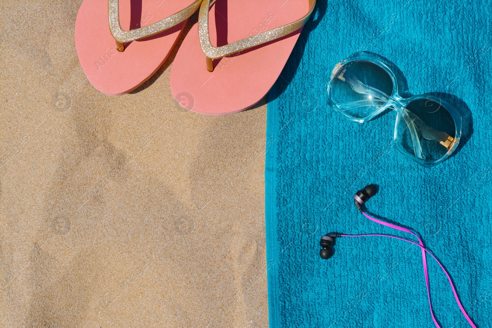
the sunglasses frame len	6 inches
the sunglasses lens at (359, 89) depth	15 inches
